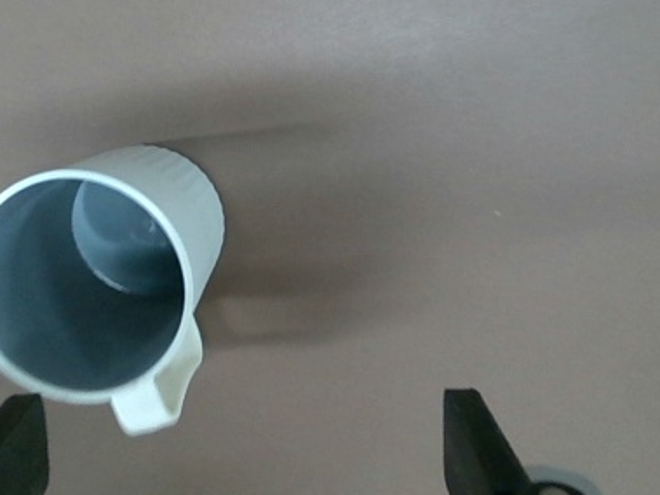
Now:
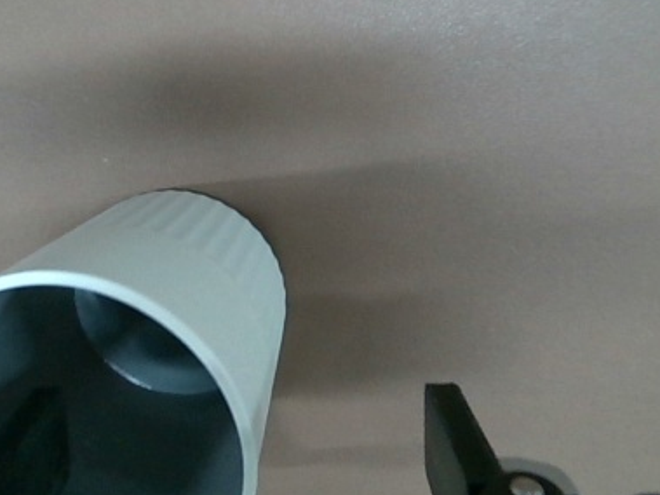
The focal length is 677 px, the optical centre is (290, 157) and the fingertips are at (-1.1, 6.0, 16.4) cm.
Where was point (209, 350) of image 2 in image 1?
[166, 219]
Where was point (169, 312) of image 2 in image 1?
[140, 195]
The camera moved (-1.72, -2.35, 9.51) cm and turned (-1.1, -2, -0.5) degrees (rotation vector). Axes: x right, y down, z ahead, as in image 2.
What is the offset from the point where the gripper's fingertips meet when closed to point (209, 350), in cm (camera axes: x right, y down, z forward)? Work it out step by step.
In image 1: (166, 219)
Lens distortion: small
Without the rotation = (166, 219) rotated by (1.1, 2, 0.5) degrees = (190, 205)
Parallax in y = 205 − 350 = -145 px
Pixels from centre = 205 − 157 = 48 px
Depth = (focal length × move down − pixels from centre × move ahead) ÷ parallax = (677 × (-2.35) − 48 × 9.51) ÷ (-145) = (-1590.95 − 456.48) ÷ (-145) = -2047.43 ÷ (-145) = 14.1 cm
Right of the camera = (x − centre x) × depth ÷ focal length = (209 − 290) × 14.1 ÷ 677 = -1.7 cm
Down from the camera = (y − centre y) × depth ÷ focal length = (350 − 157) × 14.1 ÷ 677 = 4.0 cm
Offset = (right, down, depth) − fingertips = (-1.7, 4.0, 14.1) − (-1.1, 6.0, 16.4) = (-0.6, -2.0, -2.3) cm
Is that point where the fingertips would close? no
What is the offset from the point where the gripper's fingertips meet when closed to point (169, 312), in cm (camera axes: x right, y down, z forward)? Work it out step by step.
In image 1: (140, 195)
Lens distortion: small
Without the rotation = (140, 195) rotated by (1.1, 2, 0.5) degrees = (164, 181)
Parallax in y = 181 − 312 = -131 px
Pixels from centre = 181 − 157 = 24 px
Depth = (focal length × move down − pixels from centre × move ahead) ÷ parallax = (677 × (-2.35) − 24 × 9.51) ÷ (-131) = (-1590.95 − 228.24) ÷ (-131) = -1819.19 ÷ (-131) = 13.9 cm
Right of the camera = (x − centre x) × depth ÷ focal length = (169 − 290) × 13.9 ÷ 677 = -2.5 cm
Down from the camera = (y − centre y) × depth ÷ focal length = (312 − 157) × 13.9 ÷ 677 = 3.2 cm
Offset = (right, down, depth) − fingertips = (-2.5, 3.2, 13.9) − (-1.1, 6.0, 16.4) = (-1.4, -2.8, -2.5) cm
Is that point where the fingertips would close? no
